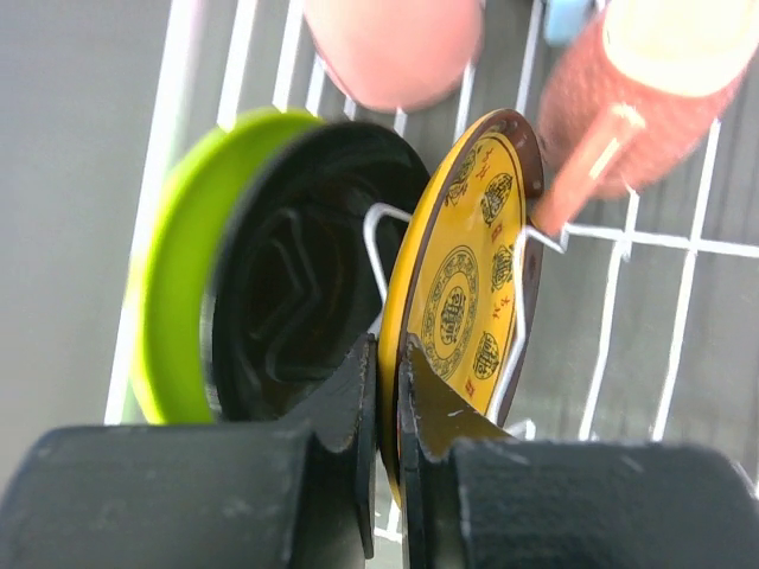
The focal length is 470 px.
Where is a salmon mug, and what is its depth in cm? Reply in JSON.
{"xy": [636, 91], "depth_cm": 14.6}
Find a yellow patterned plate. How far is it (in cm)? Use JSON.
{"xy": [452, 283], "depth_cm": 17.6}
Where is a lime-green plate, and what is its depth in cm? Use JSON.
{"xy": [170, 273], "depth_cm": 13.8}
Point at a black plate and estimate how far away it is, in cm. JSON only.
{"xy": [291, 299], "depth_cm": 16.1}
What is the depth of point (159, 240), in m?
0.134
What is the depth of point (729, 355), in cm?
23.3
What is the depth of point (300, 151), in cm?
15.2
